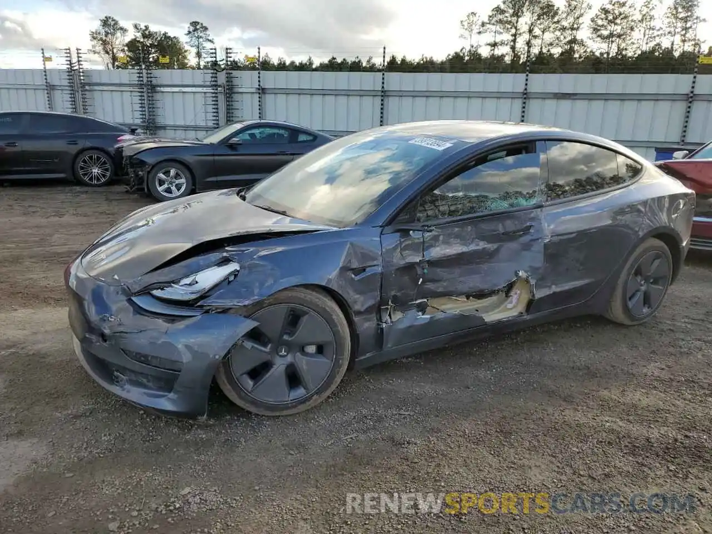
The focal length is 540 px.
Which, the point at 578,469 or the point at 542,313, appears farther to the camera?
the point at 542,313

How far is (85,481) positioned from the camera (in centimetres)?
233

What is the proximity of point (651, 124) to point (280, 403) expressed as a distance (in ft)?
46.2

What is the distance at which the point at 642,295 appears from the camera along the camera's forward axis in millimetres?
4184

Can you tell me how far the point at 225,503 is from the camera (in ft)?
7.32

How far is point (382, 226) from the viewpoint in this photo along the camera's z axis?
9.69ft

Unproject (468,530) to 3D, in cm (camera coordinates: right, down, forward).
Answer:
(44, 103, 211)

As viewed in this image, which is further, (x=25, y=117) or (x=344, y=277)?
(x=25, y=117)

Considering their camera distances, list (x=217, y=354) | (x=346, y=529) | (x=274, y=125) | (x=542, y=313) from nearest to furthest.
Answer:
(x=346, y=529) → (x=217, y=354) → (x=542, y=313) → (x=274, y=125)

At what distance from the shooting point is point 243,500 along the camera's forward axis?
225 cm

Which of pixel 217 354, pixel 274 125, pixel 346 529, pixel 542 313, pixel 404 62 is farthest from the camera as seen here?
pixel 404 62

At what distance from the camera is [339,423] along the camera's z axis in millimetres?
2828

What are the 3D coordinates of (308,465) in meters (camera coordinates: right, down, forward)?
(-0.22, 0.91, 2.49)

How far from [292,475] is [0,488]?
122cm

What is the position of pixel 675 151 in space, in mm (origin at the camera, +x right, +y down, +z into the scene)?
(6086, -2209, 10273)

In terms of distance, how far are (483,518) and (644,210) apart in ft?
9.15

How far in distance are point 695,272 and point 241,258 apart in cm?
522

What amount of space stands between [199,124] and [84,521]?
15.9m

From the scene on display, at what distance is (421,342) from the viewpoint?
318 centimetres

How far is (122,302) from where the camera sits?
257 centimetres

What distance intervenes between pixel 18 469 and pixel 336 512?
1439mm

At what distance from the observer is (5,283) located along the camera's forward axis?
4879mm

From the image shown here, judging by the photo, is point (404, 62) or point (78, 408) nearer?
point (78, 408)
